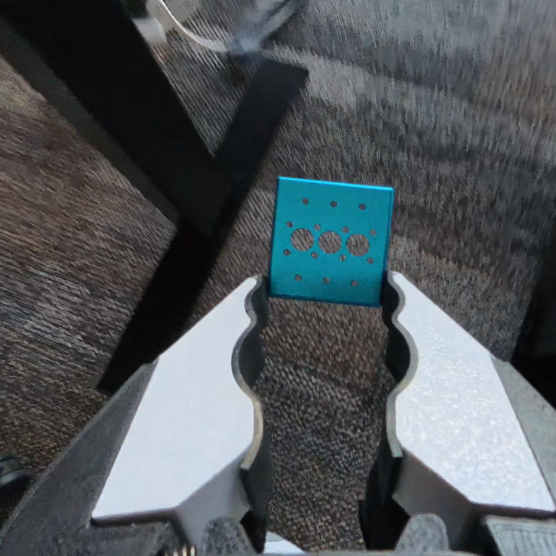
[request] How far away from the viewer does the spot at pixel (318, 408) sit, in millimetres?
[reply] 517 millimetres
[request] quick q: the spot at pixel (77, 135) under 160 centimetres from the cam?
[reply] yes
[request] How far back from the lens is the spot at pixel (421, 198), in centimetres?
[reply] 57.4 centimetres
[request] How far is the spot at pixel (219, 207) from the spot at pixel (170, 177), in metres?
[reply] 0.141 metres
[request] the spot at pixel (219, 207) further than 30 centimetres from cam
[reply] yes
